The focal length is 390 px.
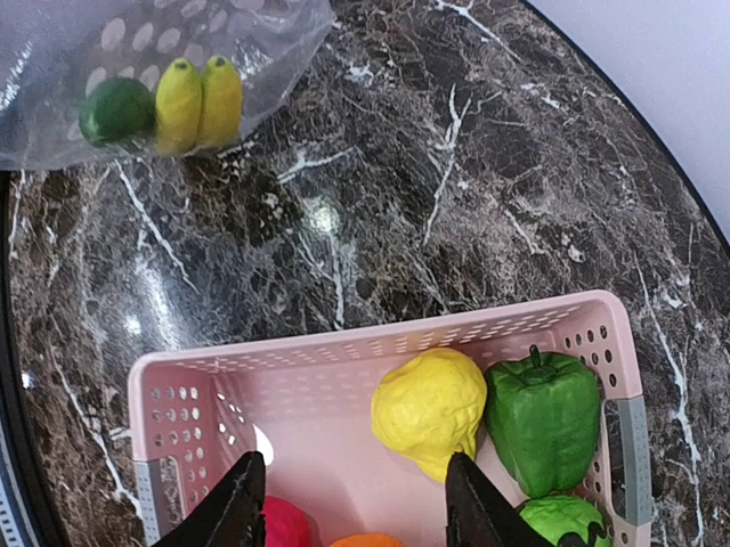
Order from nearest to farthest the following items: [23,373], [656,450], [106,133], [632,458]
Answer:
[632,458], [106,133], [656,450], [23,373]

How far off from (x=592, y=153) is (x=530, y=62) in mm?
122

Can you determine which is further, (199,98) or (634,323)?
(634,323)

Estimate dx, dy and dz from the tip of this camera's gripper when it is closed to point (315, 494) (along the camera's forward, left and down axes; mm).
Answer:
(156, 28, 106)

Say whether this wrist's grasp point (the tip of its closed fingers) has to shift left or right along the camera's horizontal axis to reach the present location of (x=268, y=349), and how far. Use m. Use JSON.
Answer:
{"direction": "left", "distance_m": 0.045}

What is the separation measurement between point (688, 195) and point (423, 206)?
0.915ft

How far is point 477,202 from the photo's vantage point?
11.92 inches

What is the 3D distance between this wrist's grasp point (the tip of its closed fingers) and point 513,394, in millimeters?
141

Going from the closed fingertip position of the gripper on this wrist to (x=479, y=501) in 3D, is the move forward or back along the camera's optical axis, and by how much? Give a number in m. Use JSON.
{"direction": "back", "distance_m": 0.026}

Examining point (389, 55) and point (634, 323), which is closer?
point (634, 323)

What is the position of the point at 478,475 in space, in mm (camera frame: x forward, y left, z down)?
(78, -28, 46)

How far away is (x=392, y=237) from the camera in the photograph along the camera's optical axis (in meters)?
0.301

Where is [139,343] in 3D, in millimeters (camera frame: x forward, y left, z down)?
(297, 184, 59)

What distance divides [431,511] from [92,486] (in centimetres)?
29.4

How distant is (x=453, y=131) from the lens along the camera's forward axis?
12.75 inches

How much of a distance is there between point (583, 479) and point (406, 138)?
298 millimetres

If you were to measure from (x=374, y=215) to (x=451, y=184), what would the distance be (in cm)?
6.9

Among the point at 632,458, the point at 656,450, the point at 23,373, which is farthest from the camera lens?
the point at 23,373

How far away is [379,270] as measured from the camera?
295mm

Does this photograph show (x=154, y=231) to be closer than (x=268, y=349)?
No

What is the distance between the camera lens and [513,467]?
212 millimetres

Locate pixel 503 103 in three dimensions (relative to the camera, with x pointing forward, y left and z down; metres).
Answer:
(0.329, -0.142, -0.162)

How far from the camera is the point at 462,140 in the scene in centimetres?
32.0

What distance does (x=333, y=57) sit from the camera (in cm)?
36.5

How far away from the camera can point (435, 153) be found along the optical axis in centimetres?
31.9

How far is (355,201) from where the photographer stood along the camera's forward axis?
0.313m

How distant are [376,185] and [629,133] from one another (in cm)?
26.6
